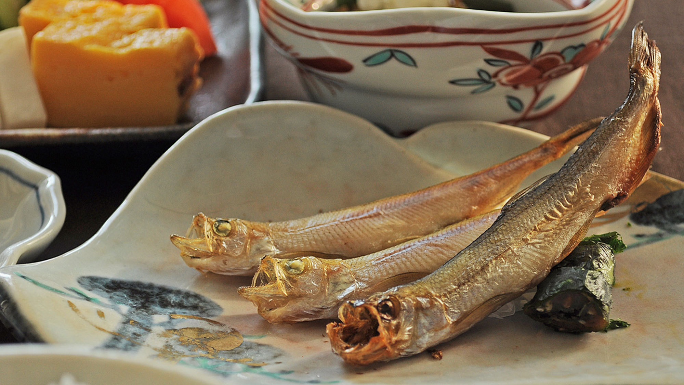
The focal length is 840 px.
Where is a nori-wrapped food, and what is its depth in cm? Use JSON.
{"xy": [578, 287], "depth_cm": 23.0}
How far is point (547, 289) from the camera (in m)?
0.236
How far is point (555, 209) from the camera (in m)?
0.243
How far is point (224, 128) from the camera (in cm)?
31.9
